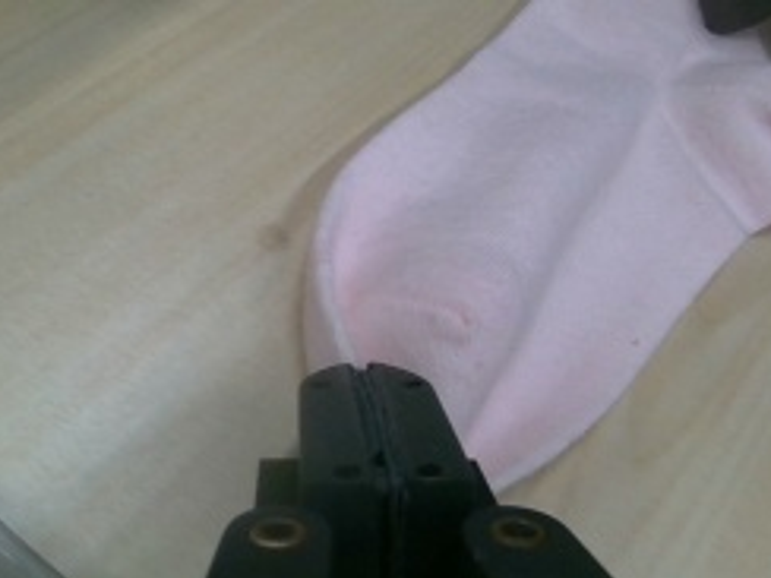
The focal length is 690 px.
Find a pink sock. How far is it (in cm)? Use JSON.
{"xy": [538, 213], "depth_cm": 13.8}
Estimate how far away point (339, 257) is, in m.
0.118
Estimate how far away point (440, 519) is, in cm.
7.2
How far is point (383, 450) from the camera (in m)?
0.078
